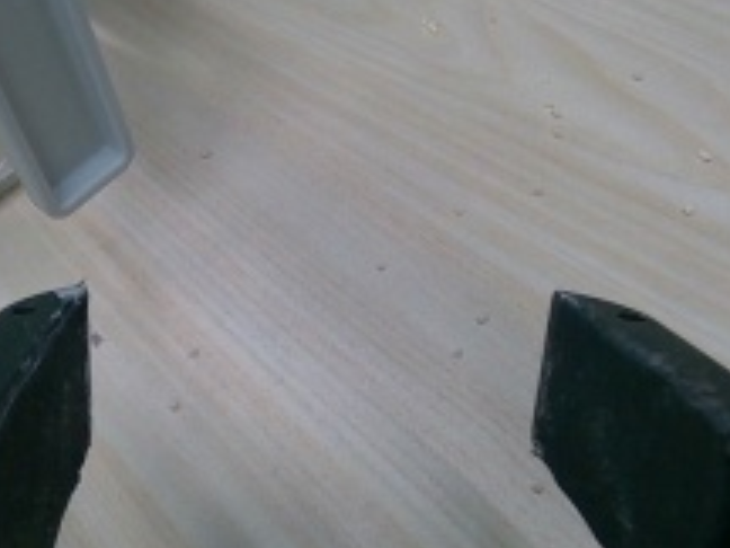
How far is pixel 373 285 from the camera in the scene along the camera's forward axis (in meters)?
0.15

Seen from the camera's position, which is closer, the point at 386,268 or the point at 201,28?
the point at 386,268

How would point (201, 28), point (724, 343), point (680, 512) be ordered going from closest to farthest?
1. point (680, 512)
2. point (724, 343)
3. point (201, 28)

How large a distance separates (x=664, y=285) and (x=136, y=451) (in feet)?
0.34

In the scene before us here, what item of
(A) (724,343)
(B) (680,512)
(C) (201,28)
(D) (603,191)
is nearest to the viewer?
(B) (680,512)

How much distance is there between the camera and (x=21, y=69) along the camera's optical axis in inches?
4.37

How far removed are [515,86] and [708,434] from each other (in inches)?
5.14

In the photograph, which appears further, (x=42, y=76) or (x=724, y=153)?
(x=724, y=153)

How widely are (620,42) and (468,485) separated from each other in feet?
0.42

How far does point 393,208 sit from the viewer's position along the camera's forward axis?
0.16 metres

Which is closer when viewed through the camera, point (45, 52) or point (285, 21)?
point (45, 52)

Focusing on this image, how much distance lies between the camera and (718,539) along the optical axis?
71 millimetres

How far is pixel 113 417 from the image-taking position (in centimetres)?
13.0

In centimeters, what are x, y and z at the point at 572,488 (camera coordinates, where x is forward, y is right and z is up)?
(9.4, 2.5, -2.6)

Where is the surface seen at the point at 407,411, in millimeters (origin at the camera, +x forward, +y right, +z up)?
(134, 7, -24)

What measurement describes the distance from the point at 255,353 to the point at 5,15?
0.07m

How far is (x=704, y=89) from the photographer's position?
0.19 m

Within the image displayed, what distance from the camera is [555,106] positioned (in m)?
0.18

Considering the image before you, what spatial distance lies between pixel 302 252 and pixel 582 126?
0.239ft

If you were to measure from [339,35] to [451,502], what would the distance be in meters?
0.13

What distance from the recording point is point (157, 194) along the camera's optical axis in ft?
0.54

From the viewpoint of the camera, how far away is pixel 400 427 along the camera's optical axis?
0.431 ft

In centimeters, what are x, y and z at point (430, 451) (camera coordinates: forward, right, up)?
(12.9, 1.1, -3.0)
